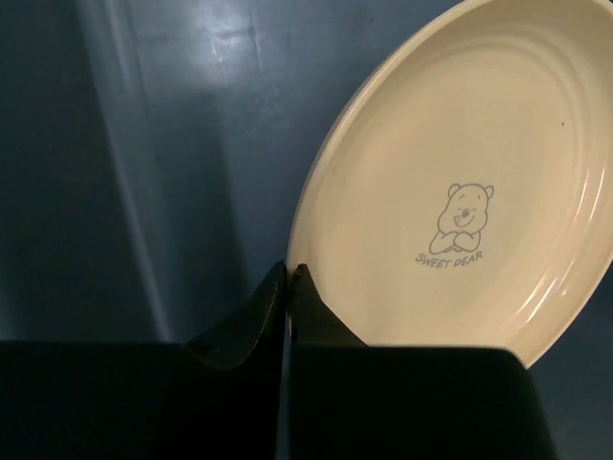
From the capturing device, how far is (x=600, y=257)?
0.19 m

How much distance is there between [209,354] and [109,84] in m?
0.20

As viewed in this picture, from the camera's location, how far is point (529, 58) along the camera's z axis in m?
0.15

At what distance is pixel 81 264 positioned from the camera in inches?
9.85

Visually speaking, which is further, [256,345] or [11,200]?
[11,200]

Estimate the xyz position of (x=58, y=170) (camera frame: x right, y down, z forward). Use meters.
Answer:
(-0.142, -0.034, 0.232)

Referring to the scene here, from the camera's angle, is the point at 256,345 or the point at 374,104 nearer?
the point at 256,345

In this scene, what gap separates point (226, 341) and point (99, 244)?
0.20 metres

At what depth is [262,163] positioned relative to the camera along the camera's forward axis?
0.836 ft

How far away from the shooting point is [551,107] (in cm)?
16.4

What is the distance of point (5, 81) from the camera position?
0.21 meters

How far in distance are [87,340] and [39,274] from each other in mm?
52

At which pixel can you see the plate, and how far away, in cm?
(477,171), 16.5 cm

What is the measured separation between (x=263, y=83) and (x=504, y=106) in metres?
0.14

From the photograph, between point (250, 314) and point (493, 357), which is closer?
point (493, 357)

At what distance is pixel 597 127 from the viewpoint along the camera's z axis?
17.5cm

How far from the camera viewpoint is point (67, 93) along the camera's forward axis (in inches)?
8.73

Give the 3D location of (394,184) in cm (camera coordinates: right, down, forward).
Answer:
(3.3, -1.7, 15.7)
